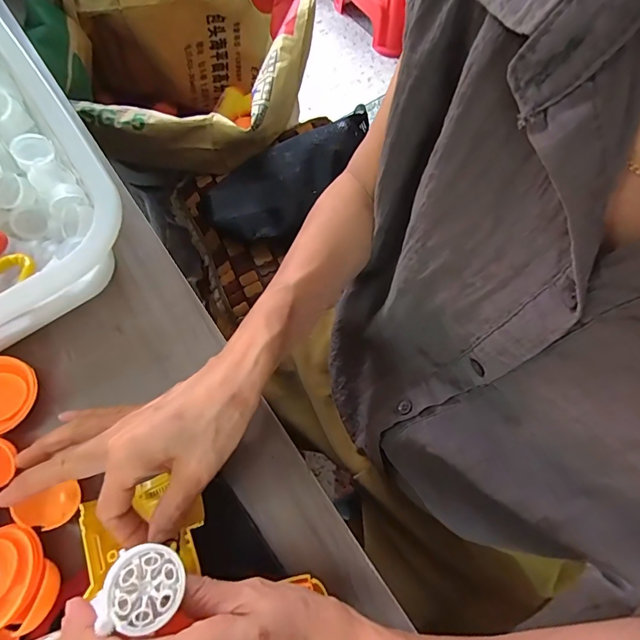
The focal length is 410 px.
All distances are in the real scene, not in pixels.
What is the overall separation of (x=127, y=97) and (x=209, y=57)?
24.2cm

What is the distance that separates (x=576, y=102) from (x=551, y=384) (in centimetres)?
14.5

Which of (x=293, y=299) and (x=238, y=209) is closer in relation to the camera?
(x=293, y=299)

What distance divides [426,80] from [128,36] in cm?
72.9

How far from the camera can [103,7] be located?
0.64 metres

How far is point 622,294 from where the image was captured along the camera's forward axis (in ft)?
0.56

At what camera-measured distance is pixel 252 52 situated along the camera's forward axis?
0.81 metres

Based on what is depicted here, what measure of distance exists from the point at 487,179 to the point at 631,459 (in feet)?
0.51

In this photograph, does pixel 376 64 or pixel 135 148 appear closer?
pixel 135 148

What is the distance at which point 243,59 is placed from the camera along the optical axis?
0.81m

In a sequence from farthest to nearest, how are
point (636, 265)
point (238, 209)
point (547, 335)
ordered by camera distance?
point (238, 209)
point (547, 335)
point (636, 265)

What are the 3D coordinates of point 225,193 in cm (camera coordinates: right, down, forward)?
(-13.6, -18.4, 58.6)

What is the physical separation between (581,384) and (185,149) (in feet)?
1.94

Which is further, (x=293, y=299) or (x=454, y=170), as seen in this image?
(x=293, y=299)

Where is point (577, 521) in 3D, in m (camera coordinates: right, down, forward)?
(0.157, 0.121, 0.260)

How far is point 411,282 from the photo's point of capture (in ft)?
0.92

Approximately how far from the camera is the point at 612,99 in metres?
0.14

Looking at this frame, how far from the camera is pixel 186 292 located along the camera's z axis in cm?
36.5

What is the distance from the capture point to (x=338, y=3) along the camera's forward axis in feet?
4.61

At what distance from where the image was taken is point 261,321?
28.2 cm

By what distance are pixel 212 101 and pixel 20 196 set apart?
26.44 inches

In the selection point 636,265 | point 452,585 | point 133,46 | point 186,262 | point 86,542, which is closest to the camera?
point 636,265

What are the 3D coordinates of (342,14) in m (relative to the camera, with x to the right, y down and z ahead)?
(0.081, -1.104, 1.409)
